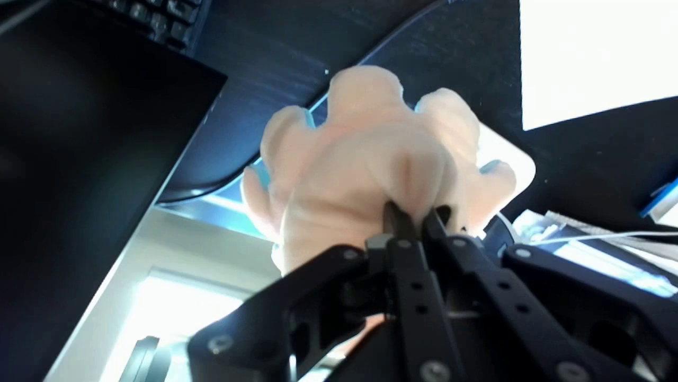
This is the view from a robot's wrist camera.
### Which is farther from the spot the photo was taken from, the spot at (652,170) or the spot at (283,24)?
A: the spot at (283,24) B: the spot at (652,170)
B: the spot at (652,170)

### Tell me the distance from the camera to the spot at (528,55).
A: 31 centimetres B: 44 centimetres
B: 44 centimetres

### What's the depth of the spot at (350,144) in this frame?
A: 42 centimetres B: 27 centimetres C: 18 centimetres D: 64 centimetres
C: 18 centimetres

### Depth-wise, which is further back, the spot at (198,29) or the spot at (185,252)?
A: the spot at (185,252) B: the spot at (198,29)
A: the spot at (185,252)

